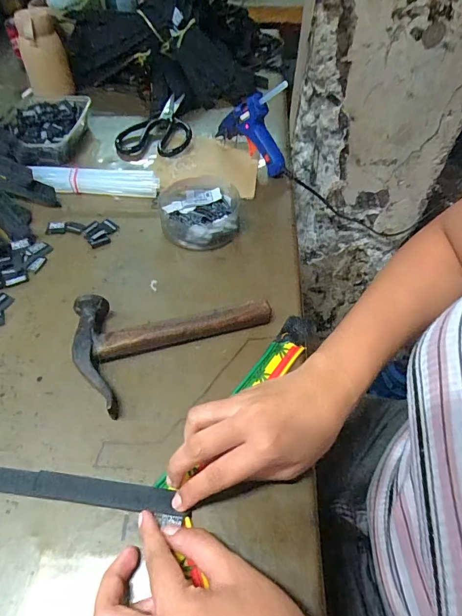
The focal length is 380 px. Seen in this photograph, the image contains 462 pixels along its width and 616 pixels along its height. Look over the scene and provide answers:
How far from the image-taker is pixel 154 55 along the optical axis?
0.781m

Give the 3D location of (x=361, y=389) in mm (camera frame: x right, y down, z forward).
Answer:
(102, 63, 297)

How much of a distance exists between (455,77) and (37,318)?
54.2 centimetres

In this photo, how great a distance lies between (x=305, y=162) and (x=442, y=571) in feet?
1.854

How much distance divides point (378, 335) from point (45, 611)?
30.2 cm

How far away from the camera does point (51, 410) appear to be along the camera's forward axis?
327 millimetres

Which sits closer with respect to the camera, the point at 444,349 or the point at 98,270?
the point at 444,349

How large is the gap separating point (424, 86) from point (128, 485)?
532 mm

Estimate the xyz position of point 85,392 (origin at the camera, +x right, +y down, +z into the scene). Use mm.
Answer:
(-128, 74, 337)

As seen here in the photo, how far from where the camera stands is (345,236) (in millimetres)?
638

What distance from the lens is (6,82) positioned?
0.826 m

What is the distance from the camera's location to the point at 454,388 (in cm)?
20.3

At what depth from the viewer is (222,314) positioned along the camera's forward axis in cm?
37.1

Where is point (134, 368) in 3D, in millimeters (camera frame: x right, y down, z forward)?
(-88, 56, 352)

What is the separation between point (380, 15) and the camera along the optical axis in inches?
16.16

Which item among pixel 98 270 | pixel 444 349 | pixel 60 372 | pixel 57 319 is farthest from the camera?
pixel 98 270

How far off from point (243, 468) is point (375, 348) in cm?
14.5

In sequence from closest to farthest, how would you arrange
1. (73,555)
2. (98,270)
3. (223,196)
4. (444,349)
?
(444,349)
(73,555)
(98,270)
(223,196)

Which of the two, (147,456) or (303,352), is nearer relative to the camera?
(147,456)

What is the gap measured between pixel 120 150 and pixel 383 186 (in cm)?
41.2

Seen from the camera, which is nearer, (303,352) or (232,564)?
(232,564)

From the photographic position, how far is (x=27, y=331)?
1.245 feet

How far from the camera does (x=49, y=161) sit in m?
0.584
